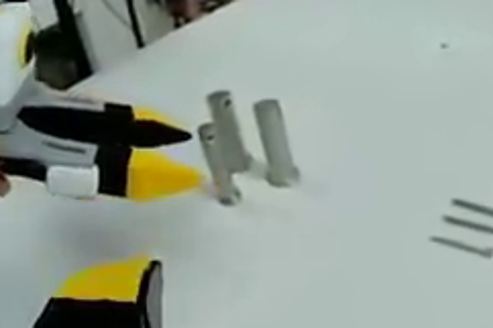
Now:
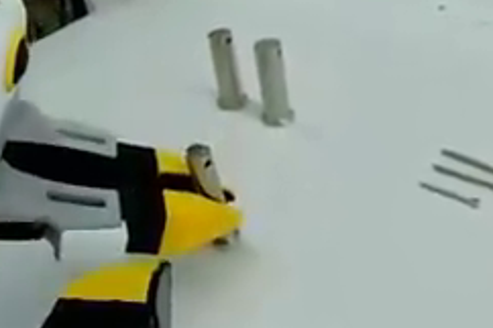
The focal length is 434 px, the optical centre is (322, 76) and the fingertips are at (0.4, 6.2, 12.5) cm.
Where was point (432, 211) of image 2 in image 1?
[444, 265]
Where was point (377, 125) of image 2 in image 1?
[384, 177]
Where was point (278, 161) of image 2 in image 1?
[284, 223]
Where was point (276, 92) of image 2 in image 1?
[279, 152]
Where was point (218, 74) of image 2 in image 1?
[221, 137]
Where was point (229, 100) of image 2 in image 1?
[233, 163]
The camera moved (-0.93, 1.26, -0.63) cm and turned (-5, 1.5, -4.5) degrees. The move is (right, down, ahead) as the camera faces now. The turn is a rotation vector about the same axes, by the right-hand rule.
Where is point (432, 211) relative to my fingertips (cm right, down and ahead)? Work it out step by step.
In image 1: (444, 265)
Lens distortion: too large to triangulate
Depth by eye ~ 24.0 cm
Right of the camera ~ 6.5 cm
Down from the camera ~ 7.9 cm
From the fingertips = (right, down, depth) - fingertips = (6.5, 7.9, 24.0) - (0.4, 6.2, 12.5) = (6.1, 1.7, 11.5) cm
Between the fingers? no
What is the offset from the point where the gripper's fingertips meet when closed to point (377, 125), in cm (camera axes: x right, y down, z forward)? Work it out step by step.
In image 1: (384, 177)
Lens distortion: too large to triangulate
Depth by eye ~ 31.8 cm
Right of the camera = (x - centre x) * depth / focal length = (377 - 322) * 31.8 / 434 = 4.0 cm
Down from the camera = (y - centre y) * depth / focal length = (125 - 76) * 31.8 / 434 = 3.6 cm
From the fingertips = (right, down, depth) - fingertips = (4.0, 3.6, 31.8) - (0.4, 6.2, 12.5) = (3.6, -2.6, 19.3) cm
Between the fingers? no
